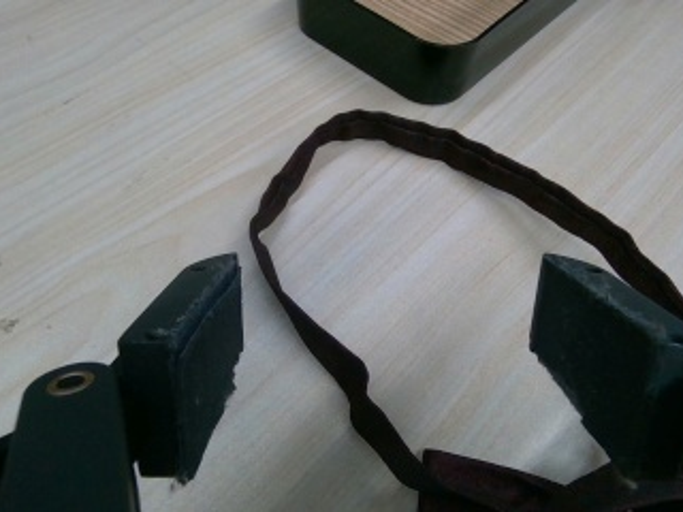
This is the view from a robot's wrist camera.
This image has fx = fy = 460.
**I'd like the distance from the camera to point (x=112, y=321).
[1] 318 mm [2] 72 mm [3] 34 mm [4] 151 mm**
4

**Quick one: depth of point (x=596, y=184)?
[1] 655 mm [2] 185 mm [3] 348 mm**
2

**How far into the scene is point (x=500, y=190), counting from the camera?
[1] 93 mm [2] 182 mm**
2

**Tell me which of point (x=449, y=304) and point (x=455, y=472) sits nearer to the lens.
[1] point (x=449, y=304) [2] point (x=455, y=472)**
2

**In three-dimensional space, how far apart are point (x=594, y=387) and point (x=509, y=237)?
[1] 193 mm [2] 729 mm [3] 99 mm [4] 375 mm**
3

